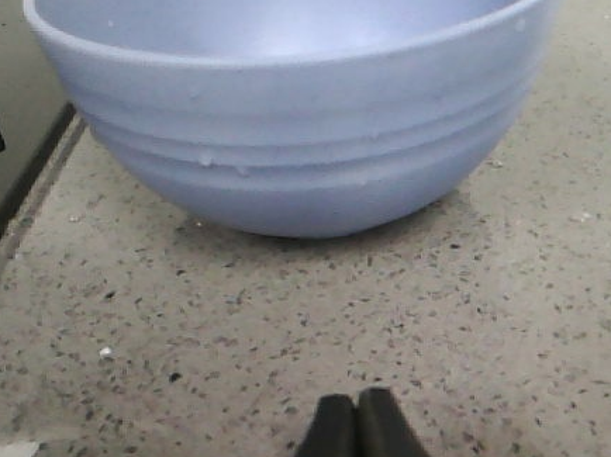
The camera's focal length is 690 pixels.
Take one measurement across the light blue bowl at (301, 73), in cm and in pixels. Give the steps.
Physical span: about 11.9 cm
Edges: (64, 85), (530, 85)
Span in the image = 530 - 64 = 466 px
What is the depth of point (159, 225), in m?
0.229
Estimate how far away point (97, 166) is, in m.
0.263
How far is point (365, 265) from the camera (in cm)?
20.9
